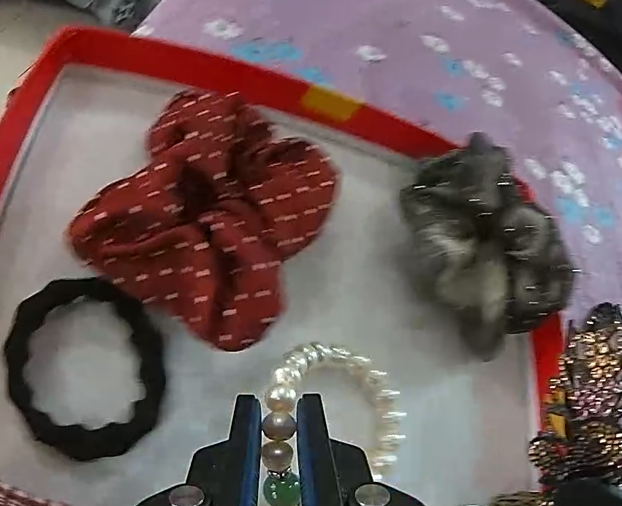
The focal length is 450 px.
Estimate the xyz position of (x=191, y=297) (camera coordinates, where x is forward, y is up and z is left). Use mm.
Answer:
(127, -13, 35)

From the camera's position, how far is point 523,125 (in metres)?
0.343

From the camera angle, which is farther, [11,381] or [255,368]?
[255,368]

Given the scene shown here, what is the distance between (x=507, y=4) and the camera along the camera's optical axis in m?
0.494

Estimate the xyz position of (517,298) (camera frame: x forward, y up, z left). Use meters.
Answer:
(0.191, -0.019, -0.095)

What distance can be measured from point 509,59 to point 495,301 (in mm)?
330

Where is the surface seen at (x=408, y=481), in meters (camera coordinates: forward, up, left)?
(0.162, -0.091, -0.041)

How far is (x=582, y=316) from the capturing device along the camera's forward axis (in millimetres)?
270

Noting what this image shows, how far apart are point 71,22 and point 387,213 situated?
56.44 inches

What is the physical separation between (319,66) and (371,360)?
0.585ft

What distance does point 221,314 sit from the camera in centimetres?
12.8

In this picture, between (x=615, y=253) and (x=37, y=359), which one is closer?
(x=37, y=359)

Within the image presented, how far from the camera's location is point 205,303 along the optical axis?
0.414 feet

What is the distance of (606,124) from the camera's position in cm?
46.1

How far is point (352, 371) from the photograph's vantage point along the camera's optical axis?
168mm

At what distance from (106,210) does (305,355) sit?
0.085 metres

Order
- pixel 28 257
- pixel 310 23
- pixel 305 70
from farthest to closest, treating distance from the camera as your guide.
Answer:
1. pixel 310 23
2. pixel 305 70
3. pixel 28 257

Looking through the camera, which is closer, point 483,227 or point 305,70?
point 483,227

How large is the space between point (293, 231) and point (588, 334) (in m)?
0.113

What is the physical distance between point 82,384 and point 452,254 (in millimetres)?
148

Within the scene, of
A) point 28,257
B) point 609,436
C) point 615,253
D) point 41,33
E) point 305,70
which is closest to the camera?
point 609,436

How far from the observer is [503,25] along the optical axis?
445 mm

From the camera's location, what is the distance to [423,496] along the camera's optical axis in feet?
0.532
